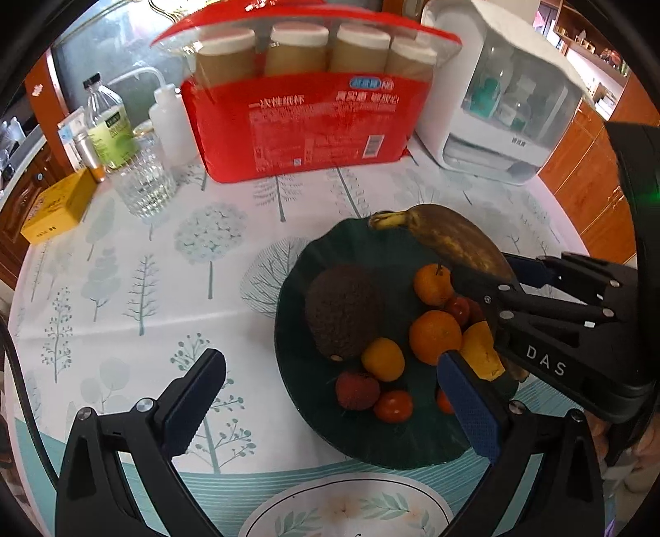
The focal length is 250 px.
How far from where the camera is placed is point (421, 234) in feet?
0.528

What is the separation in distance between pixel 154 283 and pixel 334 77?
0.278 metres

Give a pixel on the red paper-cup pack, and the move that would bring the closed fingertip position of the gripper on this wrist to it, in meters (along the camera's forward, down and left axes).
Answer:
[305, 124], offset (0.107, -0.203, 0.024)

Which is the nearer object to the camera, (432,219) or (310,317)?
(432,219)

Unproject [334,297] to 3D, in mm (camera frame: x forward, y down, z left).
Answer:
(173, 12, -4)

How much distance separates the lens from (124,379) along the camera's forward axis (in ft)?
0.568

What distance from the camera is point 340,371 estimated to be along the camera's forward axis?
0.192 meters

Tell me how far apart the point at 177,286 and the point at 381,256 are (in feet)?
0.685

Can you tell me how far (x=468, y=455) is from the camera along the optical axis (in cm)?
17.1

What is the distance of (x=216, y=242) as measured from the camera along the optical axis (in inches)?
9.94

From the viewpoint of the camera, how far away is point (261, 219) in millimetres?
271

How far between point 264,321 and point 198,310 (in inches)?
2.61

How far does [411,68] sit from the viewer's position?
195mm

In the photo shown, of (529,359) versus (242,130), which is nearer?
(529,359)

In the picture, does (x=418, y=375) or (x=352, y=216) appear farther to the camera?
(x=352, y=216)

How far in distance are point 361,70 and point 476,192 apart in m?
0.259

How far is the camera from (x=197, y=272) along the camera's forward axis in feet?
0.768

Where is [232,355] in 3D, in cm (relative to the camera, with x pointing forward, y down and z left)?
(20.1, 6.5, 8.3)
